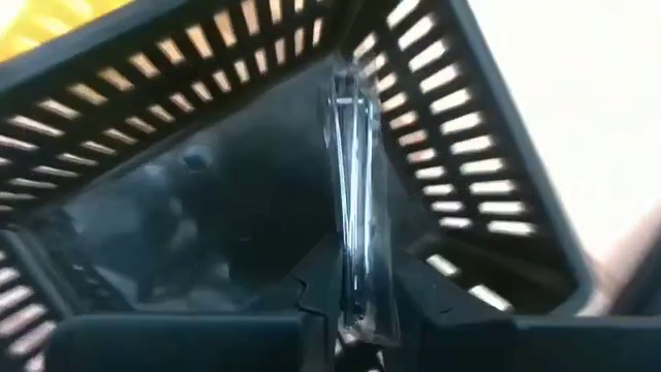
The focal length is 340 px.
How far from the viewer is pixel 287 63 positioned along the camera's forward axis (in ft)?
0.36

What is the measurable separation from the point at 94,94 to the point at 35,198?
5.2 centimetres

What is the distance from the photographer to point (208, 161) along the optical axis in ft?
0.38

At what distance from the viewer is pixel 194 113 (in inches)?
4.21

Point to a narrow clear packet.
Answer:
(356,186)

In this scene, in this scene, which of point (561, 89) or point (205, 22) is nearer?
point (205, 22)

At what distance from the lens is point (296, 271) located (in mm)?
76

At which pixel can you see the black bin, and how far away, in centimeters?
[208, 208], 11.7 centimeters

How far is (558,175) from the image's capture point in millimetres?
142

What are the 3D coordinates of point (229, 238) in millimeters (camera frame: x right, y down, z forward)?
(-34, 18, 118)

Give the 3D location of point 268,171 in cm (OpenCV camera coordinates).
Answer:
(-2.1, -0.6, 11.9)

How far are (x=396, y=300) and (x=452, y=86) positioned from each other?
0.188 ft

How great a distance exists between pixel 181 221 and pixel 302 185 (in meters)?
0.04

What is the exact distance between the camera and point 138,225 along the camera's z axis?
114mm

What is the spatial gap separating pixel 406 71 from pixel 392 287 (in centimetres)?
6.3

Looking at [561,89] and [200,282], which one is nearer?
[200,282]

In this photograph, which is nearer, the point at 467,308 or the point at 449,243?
the point at 467,308

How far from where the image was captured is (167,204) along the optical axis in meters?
0.12

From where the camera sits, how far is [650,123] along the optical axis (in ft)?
0.49
